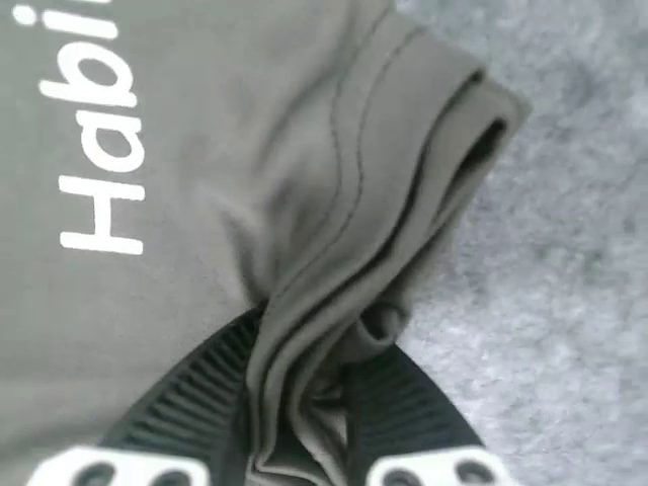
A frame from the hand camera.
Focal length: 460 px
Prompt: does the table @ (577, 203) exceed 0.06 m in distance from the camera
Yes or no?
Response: Yes

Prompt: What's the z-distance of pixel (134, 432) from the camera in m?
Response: 0.082 m

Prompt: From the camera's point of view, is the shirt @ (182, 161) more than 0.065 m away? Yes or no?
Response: Yes

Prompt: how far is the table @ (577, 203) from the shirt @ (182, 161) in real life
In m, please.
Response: 0.095 m

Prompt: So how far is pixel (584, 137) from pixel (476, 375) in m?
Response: 0.071 m

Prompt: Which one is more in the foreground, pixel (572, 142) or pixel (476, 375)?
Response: Pixel (572, 142)

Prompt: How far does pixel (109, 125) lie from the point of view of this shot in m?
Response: 0.103 m

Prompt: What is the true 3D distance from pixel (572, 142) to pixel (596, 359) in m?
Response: 0.065 m

